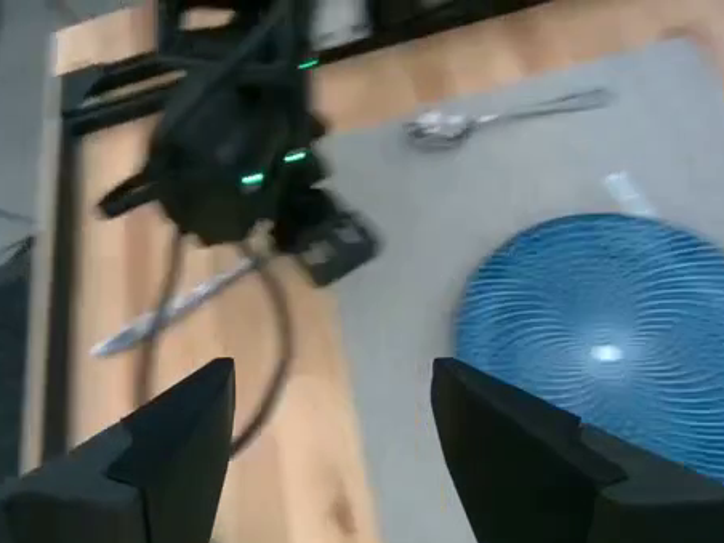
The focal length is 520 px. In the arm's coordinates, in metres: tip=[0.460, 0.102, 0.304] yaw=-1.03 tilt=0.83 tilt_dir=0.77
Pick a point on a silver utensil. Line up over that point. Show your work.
Silver utensil: pixel (438, 130)
Spot straight below the gripper: (410, 499)
Error right in the image ≈ 0.058 m
Error up in the image ≈ 0.315 m
Image right, in the arm's axes = (cos(yaw), sin(yaw)) = (cos(-1.03), sin(-1.03)) = (0.515, -0.857)
Image up, in the arm's axes = (-sin(yaw), cos(yaw)) = (0.857, 0.515)
Move = error right × image right + error up × image up = 0.058 × (0.515, -0.857) + 0.315 × (0.857, 0.515) = (0.300, 0.113) m
New position = tip + move = (0.460, 0.102) + (0.300, 0.113) = (0.760, 0.215) m
Distance to move = √(0.300² + 0.113²) = 0.321 m
Already lined up (within 0.02 m)? 0.321 ≥ 0.02, so no
